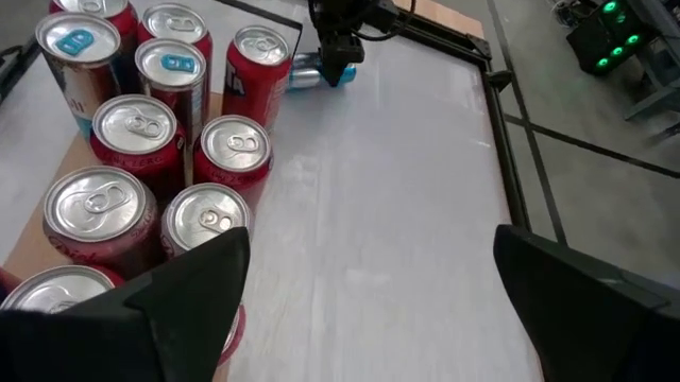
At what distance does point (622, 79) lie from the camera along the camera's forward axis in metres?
3.373

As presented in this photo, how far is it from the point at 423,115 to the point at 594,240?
6.674 feet

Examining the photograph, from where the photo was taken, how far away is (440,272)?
1.598 ft

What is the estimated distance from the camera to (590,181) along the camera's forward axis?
235.0cm

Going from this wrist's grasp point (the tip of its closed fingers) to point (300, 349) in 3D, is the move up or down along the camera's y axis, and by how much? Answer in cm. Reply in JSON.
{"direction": "down", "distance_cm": 15.5}

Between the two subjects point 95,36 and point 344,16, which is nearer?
point 95,36

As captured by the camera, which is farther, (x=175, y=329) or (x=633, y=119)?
(x=633, y=119)

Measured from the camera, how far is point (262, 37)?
338 millimetres

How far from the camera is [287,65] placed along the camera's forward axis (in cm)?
34.2

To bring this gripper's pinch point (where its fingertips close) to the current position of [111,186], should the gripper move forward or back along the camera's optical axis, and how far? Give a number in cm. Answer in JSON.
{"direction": "forward", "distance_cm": 11.7}

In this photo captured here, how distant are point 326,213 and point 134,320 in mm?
412

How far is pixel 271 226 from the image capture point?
430 mm

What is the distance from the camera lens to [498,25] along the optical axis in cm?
301.5

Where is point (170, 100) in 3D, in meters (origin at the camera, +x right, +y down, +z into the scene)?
(-0.134, -0.073, 0.277)

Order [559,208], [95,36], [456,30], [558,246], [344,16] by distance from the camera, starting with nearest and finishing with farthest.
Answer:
1. [558,246]
2. [95,36]
3. [344,16]
4. [456,30]
5. [559,208]

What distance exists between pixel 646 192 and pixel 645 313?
3.330 meters

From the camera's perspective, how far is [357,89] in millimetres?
605

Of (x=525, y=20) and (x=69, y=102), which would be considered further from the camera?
(x=525, y=20)

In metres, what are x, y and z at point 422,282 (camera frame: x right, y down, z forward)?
(0.116, 0.125, 0.468)

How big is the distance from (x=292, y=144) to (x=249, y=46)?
18.9 cm

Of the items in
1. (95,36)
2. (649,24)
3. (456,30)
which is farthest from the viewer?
(649,24)

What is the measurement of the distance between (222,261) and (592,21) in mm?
4277

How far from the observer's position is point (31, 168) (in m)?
0.366

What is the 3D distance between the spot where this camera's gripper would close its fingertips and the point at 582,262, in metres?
0.055

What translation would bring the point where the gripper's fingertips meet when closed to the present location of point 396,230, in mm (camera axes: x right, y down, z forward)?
(75, 39, 385)

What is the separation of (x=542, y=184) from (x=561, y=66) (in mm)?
1577

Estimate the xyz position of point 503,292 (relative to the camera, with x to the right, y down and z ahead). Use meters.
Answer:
(0.245, 0.150, 0.509)
